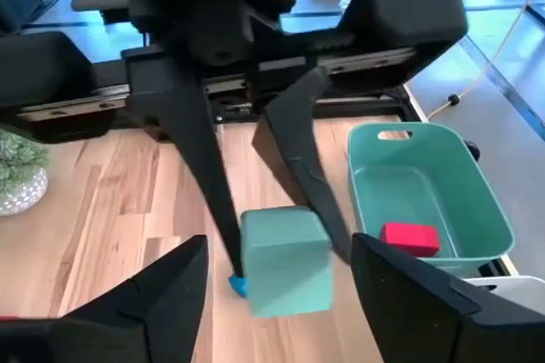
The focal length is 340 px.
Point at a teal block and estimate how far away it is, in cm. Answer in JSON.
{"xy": [285, 239], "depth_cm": 11.3}
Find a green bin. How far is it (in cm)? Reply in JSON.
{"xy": [416, 177], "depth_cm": 49.8}
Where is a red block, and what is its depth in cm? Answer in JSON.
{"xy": [414, 239], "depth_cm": 39.5}
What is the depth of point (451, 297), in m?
0.064
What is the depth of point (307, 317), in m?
0.377
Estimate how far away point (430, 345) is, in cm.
6.6
